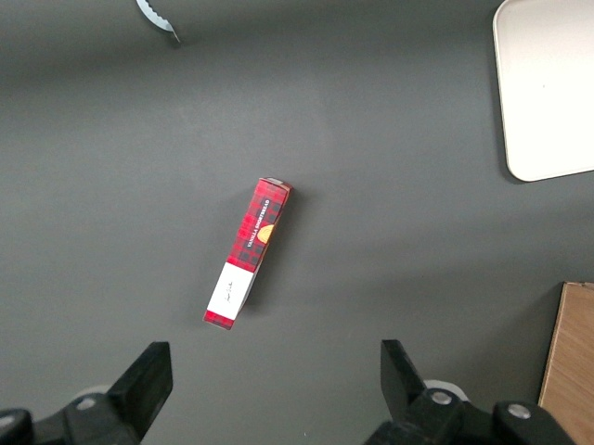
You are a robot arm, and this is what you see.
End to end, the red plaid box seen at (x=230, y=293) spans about 0.219 m.
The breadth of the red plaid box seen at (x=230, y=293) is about 0.043 m.
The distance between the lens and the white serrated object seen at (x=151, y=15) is 0.516 m.
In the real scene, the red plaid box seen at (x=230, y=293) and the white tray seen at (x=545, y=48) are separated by 0.574 m, point to point.
